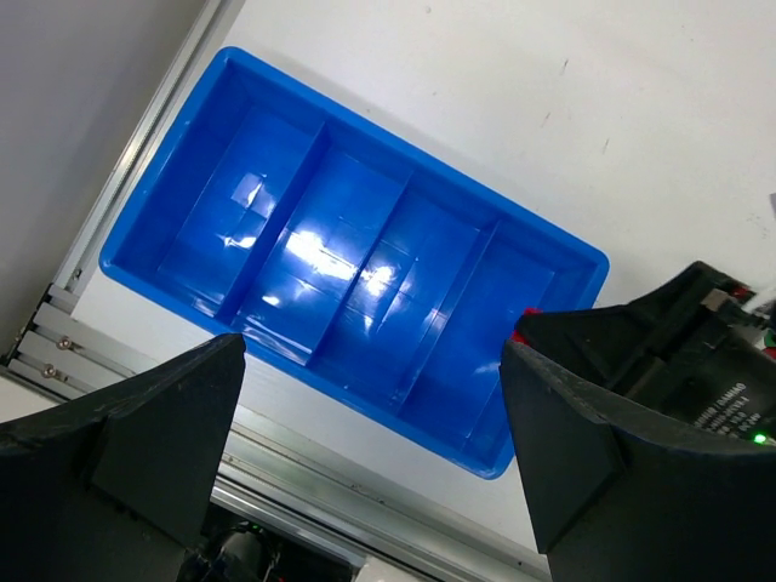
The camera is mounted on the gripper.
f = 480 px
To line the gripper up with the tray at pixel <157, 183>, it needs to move 17.0 cm left.
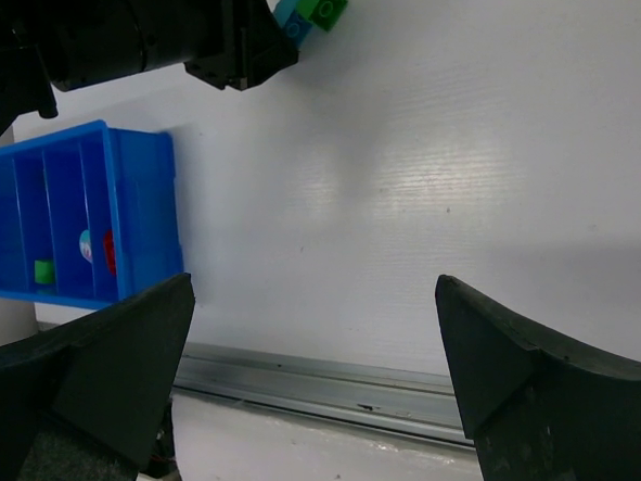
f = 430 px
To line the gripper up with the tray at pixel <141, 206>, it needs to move 19.7 cm left.
